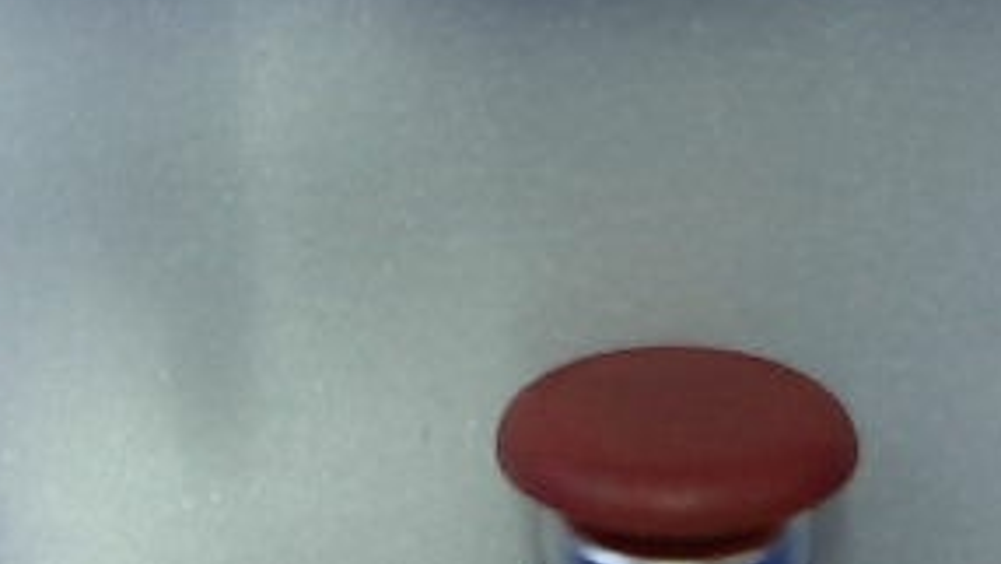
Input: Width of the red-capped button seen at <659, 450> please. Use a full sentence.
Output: A grasp on the red-capped button seen at <659, 450> requires a jaw opening of about 1.5 in.
